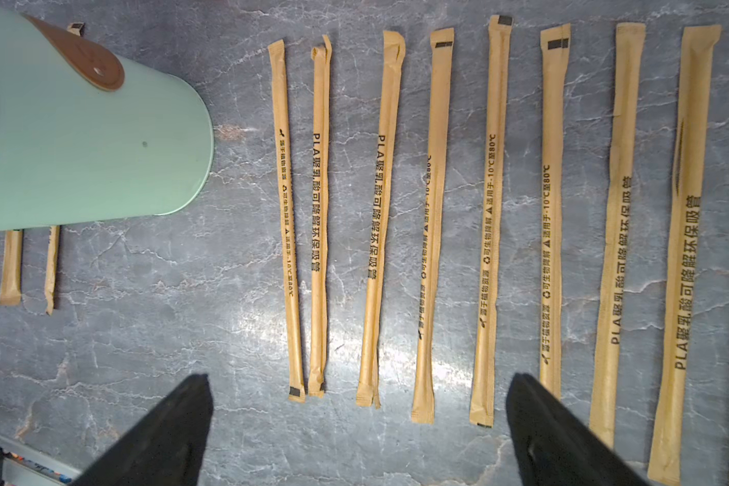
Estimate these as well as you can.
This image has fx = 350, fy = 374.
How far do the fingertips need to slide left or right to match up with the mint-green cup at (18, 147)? left 0.14 m
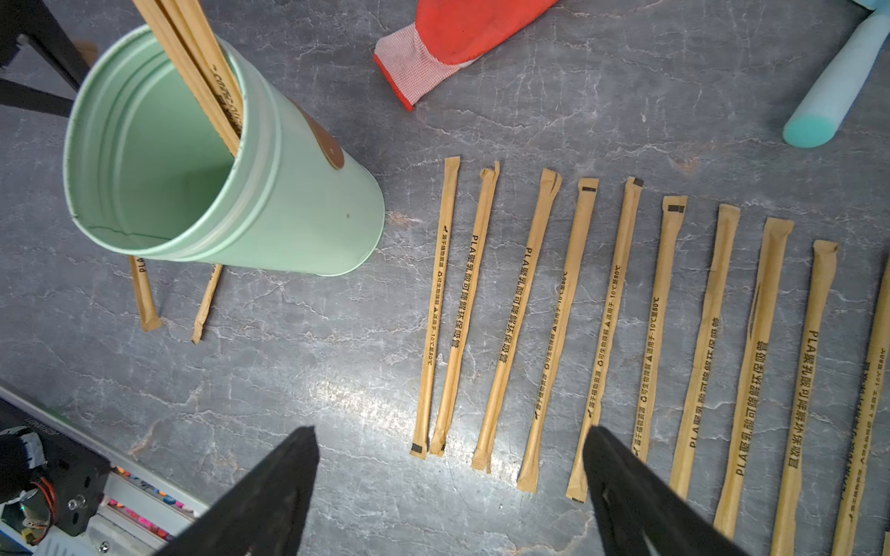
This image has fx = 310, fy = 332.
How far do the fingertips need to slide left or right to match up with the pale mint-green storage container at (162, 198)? left 0.16 m
